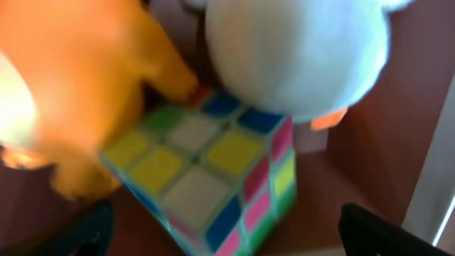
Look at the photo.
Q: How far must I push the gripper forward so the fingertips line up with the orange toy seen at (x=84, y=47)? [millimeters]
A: 12
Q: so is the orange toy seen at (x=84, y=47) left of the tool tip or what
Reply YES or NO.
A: YES
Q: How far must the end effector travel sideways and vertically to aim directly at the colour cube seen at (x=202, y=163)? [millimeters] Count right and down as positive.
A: [-8, -26]
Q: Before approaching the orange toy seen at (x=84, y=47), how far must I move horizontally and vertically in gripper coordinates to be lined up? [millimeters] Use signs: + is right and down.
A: [-48, -63]
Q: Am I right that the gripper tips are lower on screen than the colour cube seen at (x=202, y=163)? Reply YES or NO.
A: YES
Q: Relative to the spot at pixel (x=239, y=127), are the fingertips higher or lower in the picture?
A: lower
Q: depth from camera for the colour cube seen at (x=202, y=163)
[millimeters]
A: 81
